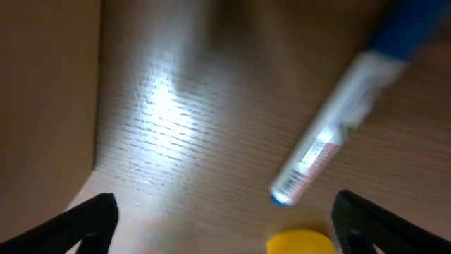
Question: Is 20 centimeters more than the distance from the fingertips to the marker located at (x=378, y=66)?
Answer: Yes.

